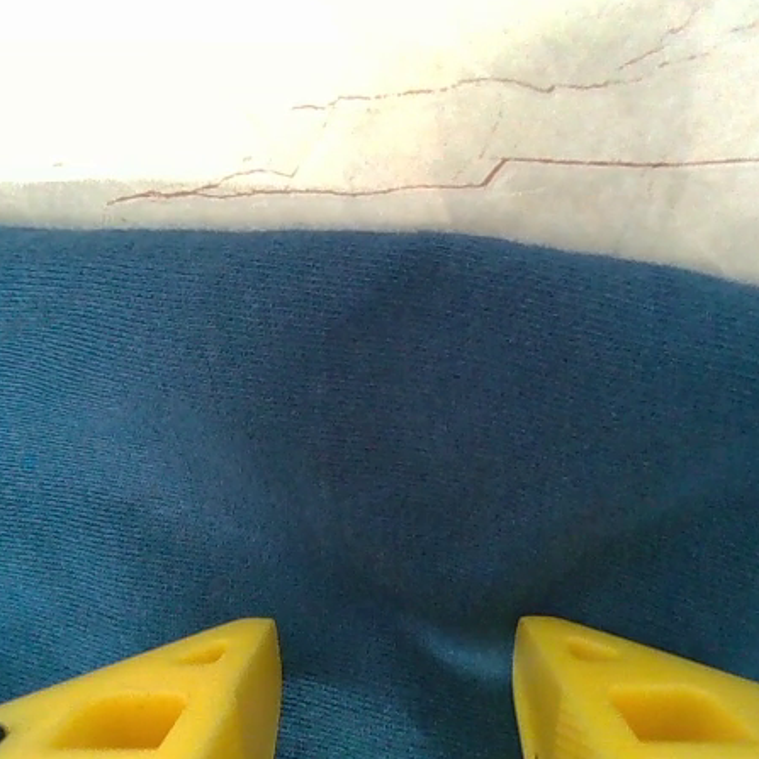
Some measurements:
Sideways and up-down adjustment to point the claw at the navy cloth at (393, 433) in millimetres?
It needs 0 millimetres to the left and 31 millimetres up.
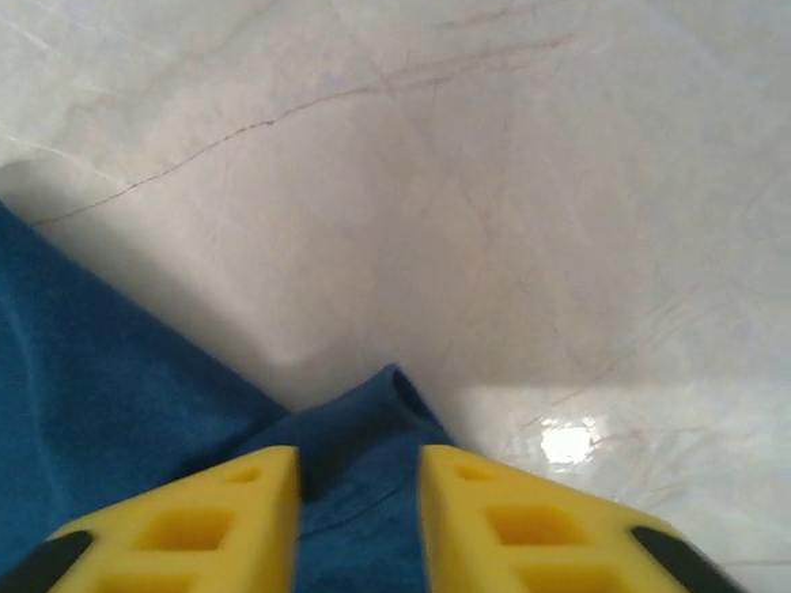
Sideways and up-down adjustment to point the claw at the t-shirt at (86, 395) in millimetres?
It needs 57 millimetres to the left and 0 millimetres up.
